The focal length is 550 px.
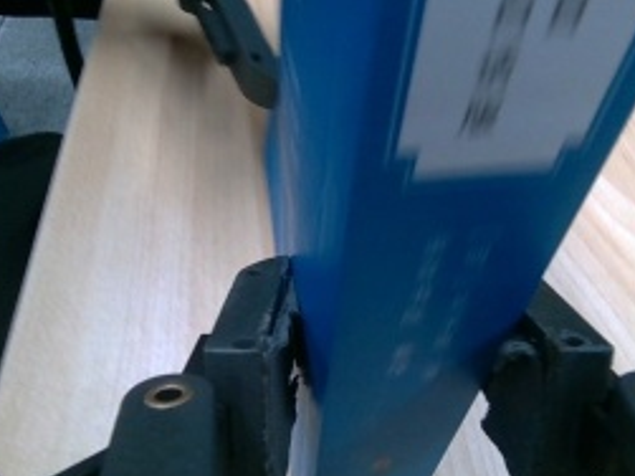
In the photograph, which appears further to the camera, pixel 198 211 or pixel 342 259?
pixel 198 211

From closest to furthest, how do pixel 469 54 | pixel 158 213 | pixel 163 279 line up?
1. pixel 469 54
2. pixel 163 279
3. pixel 158 213

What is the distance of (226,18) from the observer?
18.7cm

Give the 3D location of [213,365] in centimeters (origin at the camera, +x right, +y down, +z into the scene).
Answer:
(-1.3, 1.7, 7.1)

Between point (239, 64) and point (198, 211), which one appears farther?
point (198, 211)

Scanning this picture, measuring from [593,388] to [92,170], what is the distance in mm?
214

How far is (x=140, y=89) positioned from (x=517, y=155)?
10.06 inches

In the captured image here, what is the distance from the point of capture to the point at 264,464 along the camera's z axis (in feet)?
0.24

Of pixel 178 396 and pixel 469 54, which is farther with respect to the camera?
pixel 178 396

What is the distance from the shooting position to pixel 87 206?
0.720ft

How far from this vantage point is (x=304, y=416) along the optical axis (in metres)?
0.09

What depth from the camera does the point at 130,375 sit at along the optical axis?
0.17 m

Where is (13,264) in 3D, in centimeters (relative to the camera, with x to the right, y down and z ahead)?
(-15.0, 1.3, 27.6)

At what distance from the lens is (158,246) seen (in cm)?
20.7

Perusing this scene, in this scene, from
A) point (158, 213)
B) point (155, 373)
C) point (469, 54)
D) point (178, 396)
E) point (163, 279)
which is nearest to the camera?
point (469, 54)

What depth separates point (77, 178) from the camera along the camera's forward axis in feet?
0.75

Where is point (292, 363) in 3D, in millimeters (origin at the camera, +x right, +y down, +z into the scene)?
(-4, 19, 83)

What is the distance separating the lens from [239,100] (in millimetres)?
277

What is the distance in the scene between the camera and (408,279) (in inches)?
2.51

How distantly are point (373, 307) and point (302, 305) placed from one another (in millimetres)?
22

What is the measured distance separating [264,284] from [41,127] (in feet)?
4.55

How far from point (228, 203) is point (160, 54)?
0.12 m

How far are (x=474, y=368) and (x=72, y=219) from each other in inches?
7.07
